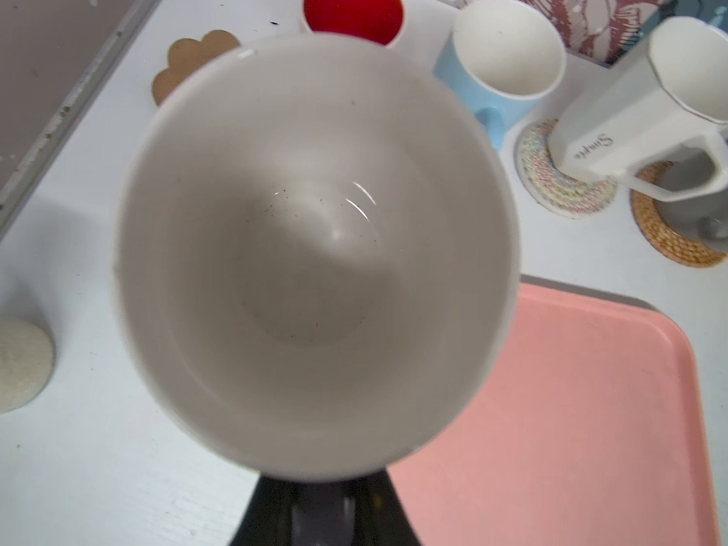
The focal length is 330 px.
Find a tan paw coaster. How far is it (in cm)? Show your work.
Pixel: (191, 53)
Edge pixels: (152, 84), (224, 30)
Apparent size = √((224 - 152)² + (84 - 30)²) = 90 px
True size ≈ 9.1 cm
Depth = focal length × true size / apparent size = 330 × 9.1 / 90 = 33.4 cm
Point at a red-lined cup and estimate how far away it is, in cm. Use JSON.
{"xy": [353, 2], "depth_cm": 27.6}
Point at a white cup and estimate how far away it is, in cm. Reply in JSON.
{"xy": [660, 95], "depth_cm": 22.3}
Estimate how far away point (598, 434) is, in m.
0.271
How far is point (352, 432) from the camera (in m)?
0.073
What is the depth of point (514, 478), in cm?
25.7
